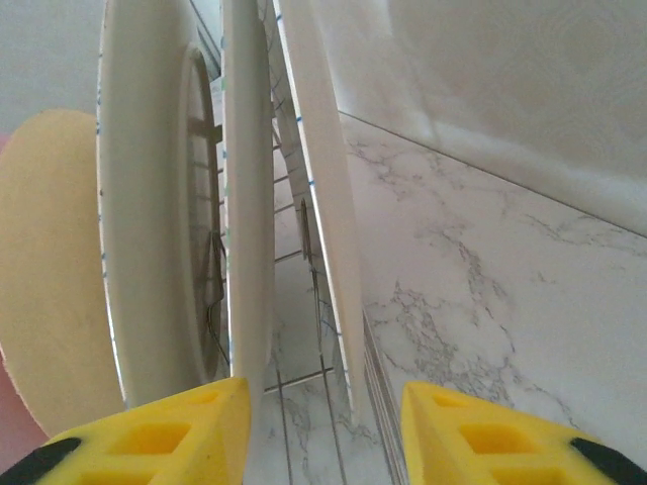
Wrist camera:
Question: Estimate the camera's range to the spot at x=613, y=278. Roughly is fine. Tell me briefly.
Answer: About 25 cm.

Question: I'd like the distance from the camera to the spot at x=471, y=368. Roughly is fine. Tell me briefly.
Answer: 24 cm.

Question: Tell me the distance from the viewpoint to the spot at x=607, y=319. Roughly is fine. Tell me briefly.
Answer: 23 cm from the camera.

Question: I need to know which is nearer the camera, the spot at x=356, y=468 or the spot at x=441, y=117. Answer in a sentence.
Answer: The spot at x=356, y=468 is closer.

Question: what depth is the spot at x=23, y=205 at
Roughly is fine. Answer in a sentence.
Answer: The camera is 15 cm from the spot at x=23, y=205.

